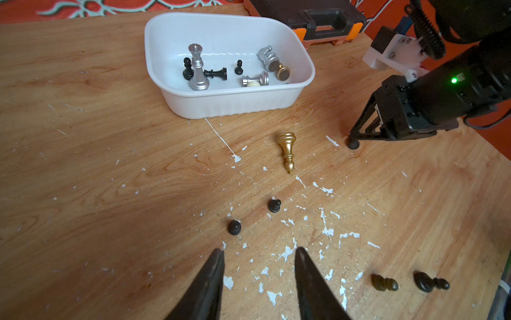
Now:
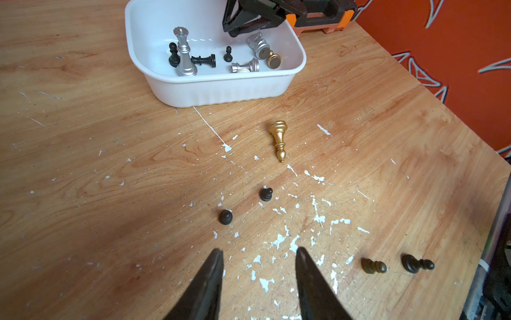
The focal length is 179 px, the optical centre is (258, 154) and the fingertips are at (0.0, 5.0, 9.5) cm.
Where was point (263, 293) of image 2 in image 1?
[270, 307]
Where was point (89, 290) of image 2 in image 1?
[104, 295]
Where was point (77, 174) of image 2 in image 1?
[96, 182]
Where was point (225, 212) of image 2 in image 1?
[234, 223]
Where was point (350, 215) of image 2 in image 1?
[360, 228]
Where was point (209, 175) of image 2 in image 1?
[219, 185]
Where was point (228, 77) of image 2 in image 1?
[239, 91]
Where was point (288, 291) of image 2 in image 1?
[296, 306]
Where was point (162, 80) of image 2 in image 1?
[176, 94]
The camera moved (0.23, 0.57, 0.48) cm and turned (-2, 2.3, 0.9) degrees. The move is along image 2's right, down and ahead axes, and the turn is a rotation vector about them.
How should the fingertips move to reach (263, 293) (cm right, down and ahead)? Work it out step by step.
In image 1: (270, 307)
Lens distortion: small
Without the rotation = (270, 307) rotated by (2, -2.3, -0.9) degrees = (265, 296)
Parallax in y = 296 - 293 = 3 px, too small to triangulate
Depth by eye ≈ 19.3 cm
Right of the camera ≈ 0.5 cm
Down from the camera ≈ 14.0 cm
Offset = (right, down, depth) - fingertips = (0.5, 14.0, 19.3) - (0.0, 5.0, 9.5) = (0.5, 9.0, 9.8) cm
If I closed now, would that point be between the fingertips? no
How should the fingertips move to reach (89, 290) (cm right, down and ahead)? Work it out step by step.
In image 1: (104, 295)
Lens distortion: small
Without the rotation = (104, 295) rotated by (2, -2.3, -0.9) degrees = (98, 292)
Parallax in x = 98 - 89 = 9 px, too small to triangulate
Depth by eye ≈ 16.2 cm
Right of the camera ≈ -15.3 cm
Down from the camera ≈ 11.5 cm
Offset = (right, down, depth) - fingertips = (-15.3, 11.5, 16.2) - (0.0, 5.0, 9.5) = (-15.3, 6.5, 6.7) cm
If I closed now, would that point be between the fingertips? no
